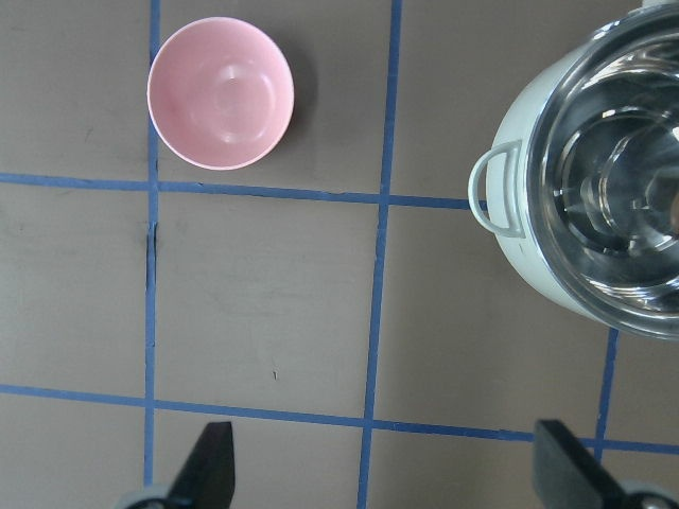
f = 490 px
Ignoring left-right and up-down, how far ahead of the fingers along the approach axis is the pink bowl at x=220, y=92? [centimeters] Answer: Around 34.7 cm
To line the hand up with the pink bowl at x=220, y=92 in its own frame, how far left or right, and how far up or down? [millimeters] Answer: 134 mm left, then 184 mm up
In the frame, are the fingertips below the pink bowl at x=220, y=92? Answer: Yes
